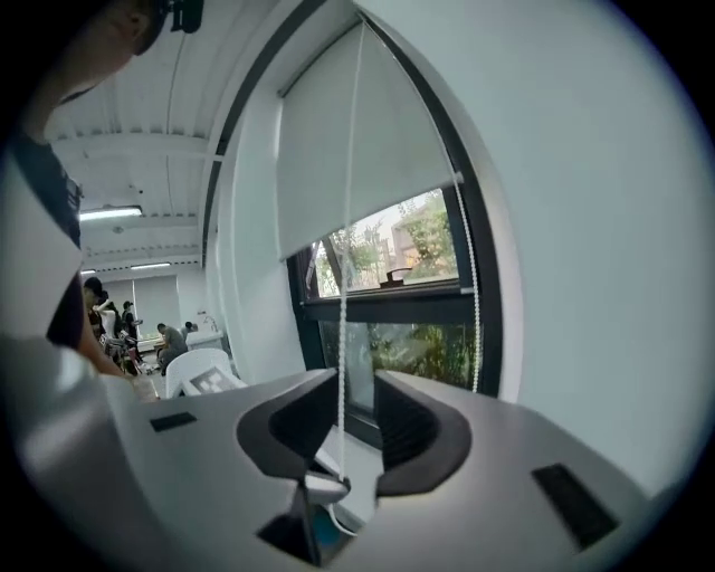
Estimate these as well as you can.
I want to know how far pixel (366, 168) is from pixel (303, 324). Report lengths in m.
0.697
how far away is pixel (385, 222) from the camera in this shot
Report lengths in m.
0.661
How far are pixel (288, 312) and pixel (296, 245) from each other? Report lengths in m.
0.313
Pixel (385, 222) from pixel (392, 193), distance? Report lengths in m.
0.312
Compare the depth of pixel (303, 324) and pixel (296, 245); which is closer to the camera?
pixel (296, 245)
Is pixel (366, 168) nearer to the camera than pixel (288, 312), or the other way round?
pixel (366, 168)
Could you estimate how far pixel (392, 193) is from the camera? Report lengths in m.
0.355
